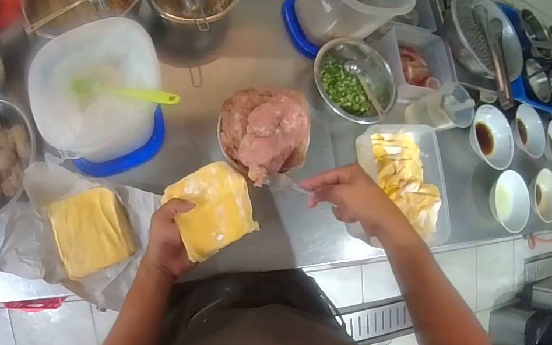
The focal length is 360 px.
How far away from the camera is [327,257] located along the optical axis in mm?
679

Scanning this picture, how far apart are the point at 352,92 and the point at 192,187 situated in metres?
0.374

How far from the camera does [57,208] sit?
50.6 centimetres

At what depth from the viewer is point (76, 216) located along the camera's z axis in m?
0.510

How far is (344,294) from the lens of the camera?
1617 millimetres

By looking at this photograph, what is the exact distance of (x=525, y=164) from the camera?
0.857 m

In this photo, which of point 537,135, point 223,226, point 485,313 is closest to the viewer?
point 223,226

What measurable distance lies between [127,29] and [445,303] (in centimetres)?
51.4

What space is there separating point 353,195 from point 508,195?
25.84 inches

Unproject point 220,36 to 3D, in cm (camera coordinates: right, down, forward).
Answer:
(-11.8, -29.7, 72.7)

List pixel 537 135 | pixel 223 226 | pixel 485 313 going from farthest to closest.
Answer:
pixel 485 313 → pixel 537 135 → pixel 223 226

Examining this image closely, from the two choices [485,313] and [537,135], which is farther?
[485,313]

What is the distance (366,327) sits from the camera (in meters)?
1.611

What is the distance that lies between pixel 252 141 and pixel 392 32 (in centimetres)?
39.9

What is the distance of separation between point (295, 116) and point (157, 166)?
24.6cm

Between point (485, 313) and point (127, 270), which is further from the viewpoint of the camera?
point (485, 313)

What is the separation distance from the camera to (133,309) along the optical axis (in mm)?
418

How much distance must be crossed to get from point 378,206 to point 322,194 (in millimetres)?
89

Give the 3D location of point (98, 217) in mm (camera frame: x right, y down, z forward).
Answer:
(-284, 61, 521)

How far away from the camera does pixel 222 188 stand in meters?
0.531

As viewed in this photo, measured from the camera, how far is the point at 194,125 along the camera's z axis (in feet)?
2.024

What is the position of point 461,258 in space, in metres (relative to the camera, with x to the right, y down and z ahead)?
(1.102, 0.465, 1.877)

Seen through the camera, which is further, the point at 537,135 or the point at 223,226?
the point at 537,135
